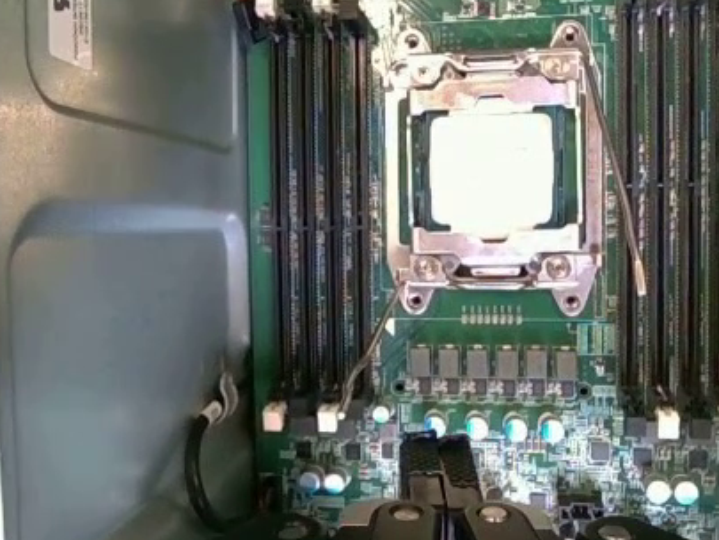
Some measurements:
Can you tell how far the cpu at (492, 171) is from the camera?
24.2 cm.
How far is the socket at (499, 82) to the cpu at (492, 171)?
3.1 cm.
For the socket at (499, 82) and pixel (75, 79), whose distance to the camera is larger?
The socket at (499, 82).
Range to pixel (535, 230)?
24.2 cm.
Please report the distance between the lens and pixel (119, 116).
18.2 cm.
Is pixel (595, 325) in excess of 20 cm from the lens?
Yes.
Say which is nearer to the lens: pixel (355, 471) or pixel (174, 412).
Pixel (174, 412).
Range to pixel (679, 114)?
23.5 cm.
